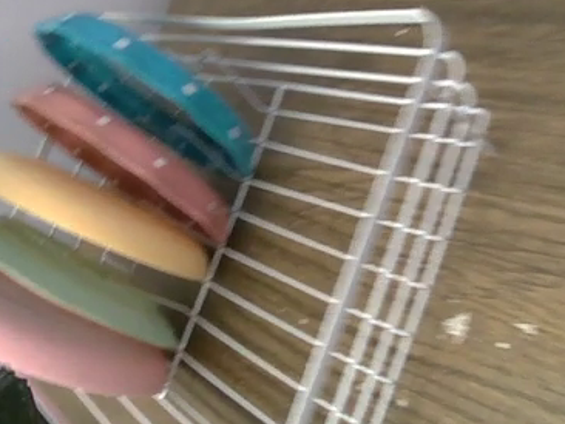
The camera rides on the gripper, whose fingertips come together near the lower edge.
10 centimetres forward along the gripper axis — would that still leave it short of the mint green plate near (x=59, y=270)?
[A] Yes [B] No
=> [A]
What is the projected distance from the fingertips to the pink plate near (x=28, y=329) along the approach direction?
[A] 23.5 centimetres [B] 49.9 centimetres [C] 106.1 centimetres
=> [A]
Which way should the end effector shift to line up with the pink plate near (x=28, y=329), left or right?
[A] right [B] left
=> [B]
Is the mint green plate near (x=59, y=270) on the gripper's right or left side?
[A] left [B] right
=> [A]
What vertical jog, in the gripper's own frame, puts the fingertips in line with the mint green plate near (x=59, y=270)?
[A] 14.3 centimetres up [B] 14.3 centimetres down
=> [B]
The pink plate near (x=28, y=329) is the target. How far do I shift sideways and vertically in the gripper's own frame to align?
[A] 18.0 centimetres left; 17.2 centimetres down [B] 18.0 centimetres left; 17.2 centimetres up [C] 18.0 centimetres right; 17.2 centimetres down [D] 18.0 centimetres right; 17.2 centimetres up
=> [A]
